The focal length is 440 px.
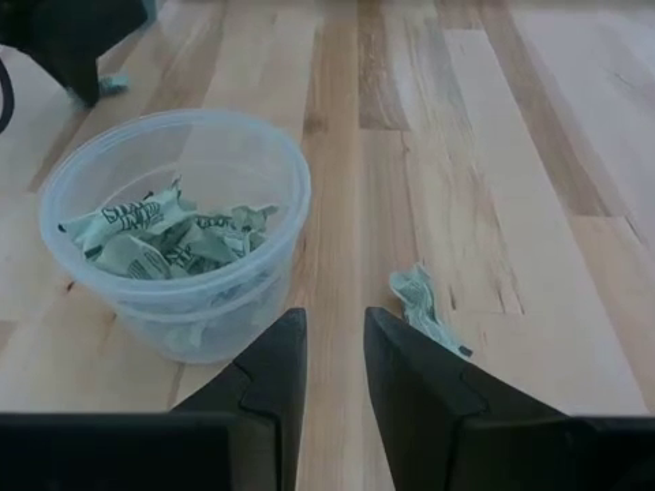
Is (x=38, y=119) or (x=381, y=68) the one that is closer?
(x=38, y=119)

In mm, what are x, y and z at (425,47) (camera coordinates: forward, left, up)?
(443, -95, 194)

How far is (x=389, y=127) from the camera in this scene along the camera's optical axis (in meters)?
0.354

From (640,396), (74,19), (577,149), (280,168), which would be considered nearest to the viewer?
(280,168)

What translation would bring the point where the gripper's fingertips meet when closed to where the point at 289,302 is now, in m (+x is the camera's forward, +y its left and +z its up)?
(0.133, 0.023, -0.012)

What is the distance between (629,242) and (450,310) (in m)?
0.129

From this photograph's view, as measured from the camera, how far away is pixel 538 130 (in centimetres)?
35.8

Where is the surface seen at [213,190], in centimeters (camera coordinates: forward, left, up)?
(22.5, 5.9, 2.8)

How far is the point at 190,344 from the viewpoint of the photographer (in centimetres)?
20.0

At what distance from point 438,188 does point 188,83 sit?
237 millimetres

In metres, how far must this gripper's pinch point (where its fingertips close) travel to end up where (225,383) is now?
0.047

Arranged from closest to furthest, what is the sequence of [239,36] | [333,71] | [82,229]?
1. [82,229]
2. [333,71]
3. [239,36]

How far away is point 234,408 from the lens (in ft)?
0.194

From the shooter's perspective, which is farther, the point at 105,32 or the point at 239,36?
the point at 239,36

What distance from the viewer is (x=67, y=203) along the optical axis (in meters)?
0.172

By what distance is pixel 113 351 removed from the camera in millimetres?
217

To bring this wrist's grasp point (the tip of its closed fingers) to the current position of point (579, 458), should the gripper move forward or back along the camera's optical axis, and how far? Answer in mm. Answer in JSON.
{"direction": "back", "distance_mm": 70}

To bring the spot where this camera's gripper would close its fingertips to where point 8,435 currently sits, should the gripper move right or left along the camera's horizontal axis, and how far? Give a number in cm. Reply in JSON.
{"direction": "left", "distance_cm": 2.8}

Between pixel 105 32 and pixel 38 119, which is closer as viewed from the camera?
pixel 105 32

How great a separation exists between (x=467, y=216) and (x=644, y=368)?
0.122 meters

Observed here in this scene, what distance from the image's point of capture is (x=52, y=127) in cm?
33.8

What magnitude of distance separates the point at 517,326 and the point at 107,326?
21.6 cm

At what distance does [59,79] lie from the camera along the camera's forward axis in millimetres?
325

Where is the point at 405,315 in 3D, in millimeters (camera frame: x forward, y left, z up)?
(237, -41, -37)

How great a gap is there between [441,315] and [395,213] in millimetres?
78

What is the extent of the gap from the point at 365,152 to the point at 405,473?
27.5cm

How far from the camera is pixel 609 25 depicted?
48.6cm
